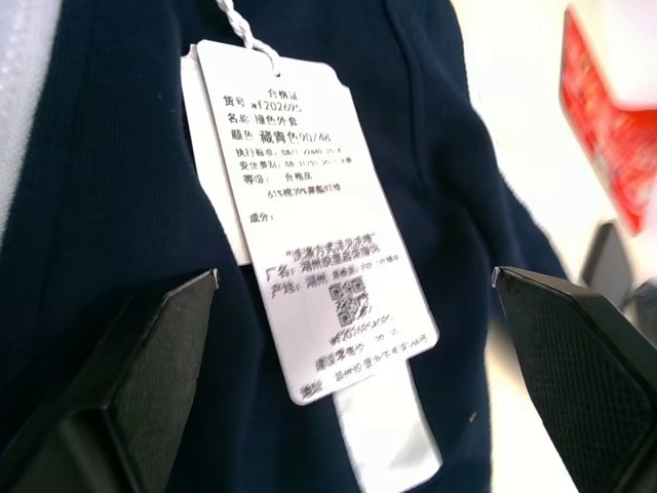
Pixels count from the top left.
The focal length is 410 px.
> I want to know how far the white paper tag at column 307, row 237 is from the camera. [metres] Answer in JSON.
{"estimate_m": 0.126}
> How long is the white paper tag at column 307, row 237 in reality? [metres] Answer in JSON.
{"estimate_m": 0.102}
